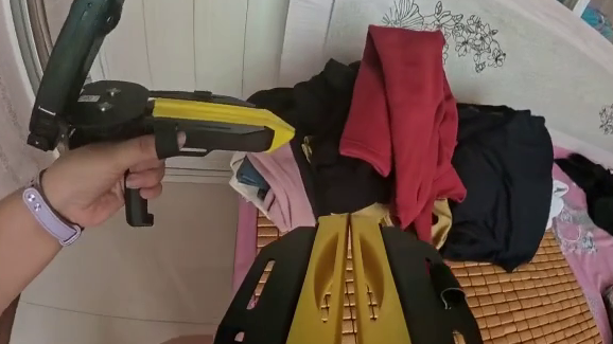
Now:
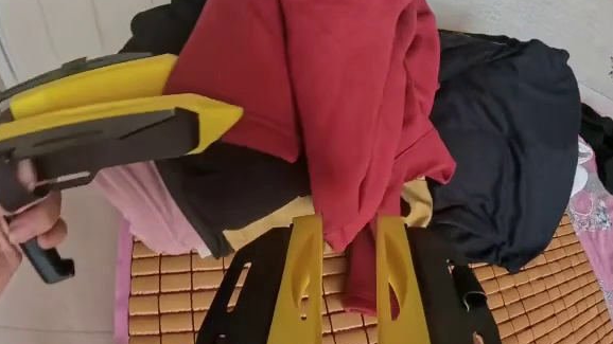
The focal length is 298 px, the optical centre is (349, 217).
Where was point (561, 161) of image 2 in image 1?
[540, 191]
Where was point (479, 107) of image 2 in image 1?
[481, 157]
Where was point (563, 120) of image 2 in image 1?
[540, 164]
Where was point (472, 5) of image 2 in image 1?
[481, 82]
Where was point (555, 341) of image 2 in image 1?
[542, 323]
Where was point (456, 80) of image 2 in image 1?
[467, 139]
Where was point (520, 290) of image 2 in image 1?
[514, 285]
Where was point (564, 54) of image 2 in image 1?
[541, 119]
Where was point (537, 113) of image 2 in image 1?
[520, 160]
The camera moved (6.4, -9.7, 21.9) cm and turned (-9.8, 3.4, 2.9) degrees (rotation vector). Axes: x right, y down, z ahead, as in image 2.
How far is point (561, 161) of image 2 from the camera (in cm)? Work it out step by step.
In image 1: (540, 191)
Lens distortion: too large to triangulate
Depth ≈ 41.3 cm
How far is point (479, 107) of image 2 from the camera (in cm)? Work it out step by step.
In image 1: (481, 157)
Lens distortion: too large to triangulate
Depth ≈ 38.0 cm
